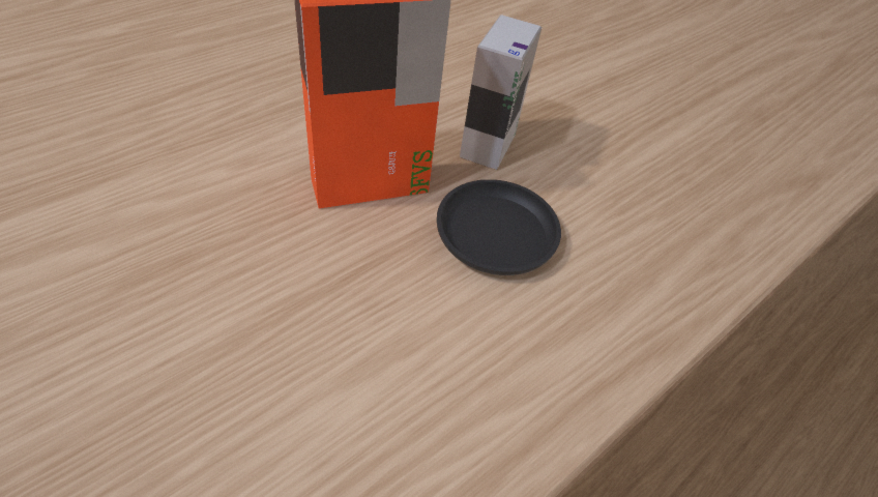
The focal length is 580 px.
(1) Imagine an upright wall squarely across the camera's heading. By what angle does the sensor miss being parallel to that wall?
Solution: 49°.
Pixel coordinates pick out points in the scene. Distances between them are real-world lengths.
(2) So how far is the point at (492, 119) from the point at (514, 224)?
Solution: 0.05 m.
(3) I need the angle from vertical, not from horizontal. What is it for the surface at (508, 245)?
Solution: 90°.
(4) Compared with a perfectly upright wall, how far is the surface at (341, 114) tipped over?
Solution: 0°.
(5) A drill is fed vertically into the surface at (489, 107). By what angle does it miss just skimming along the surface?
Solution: 0°.
